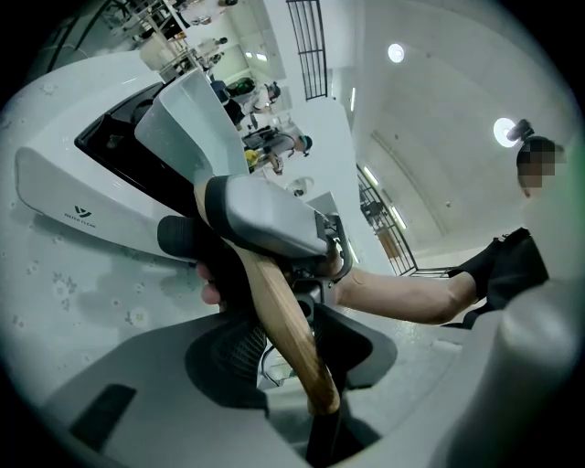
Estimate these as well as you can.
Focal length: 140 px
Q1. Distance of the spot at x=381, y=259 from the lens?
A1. roughly 3.5 metres

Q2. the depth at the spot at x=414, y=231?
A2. roughly 5.2 metres

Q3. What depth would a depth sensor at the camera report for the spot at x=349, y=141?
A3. roughly 2.7 metres

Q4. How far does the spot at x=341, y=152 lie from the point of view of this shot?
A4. roughly 2.7 metres

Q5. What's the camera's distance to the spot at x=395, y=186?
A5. roughly 5.5 metres

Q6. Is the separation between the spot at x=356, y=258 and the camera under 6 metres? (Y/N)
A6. Y

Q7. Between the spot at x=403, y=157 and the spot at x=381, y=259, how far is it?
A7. roughly 4.5 metres

